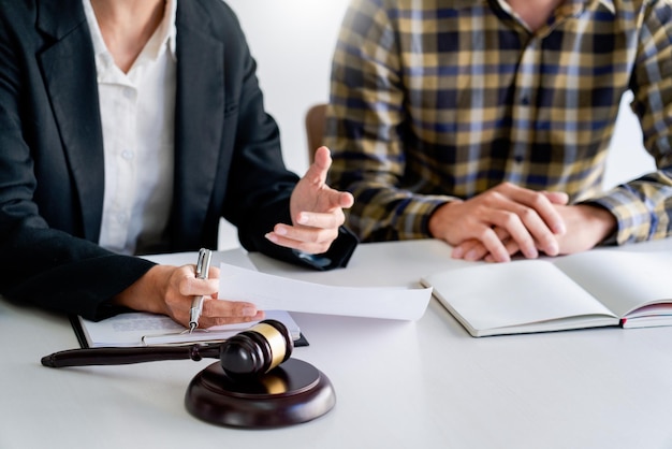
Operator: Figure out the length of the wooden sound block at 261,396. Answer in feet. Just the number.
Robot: 0.4
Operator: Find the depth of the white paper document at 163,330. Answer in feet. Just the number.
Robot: 4.4
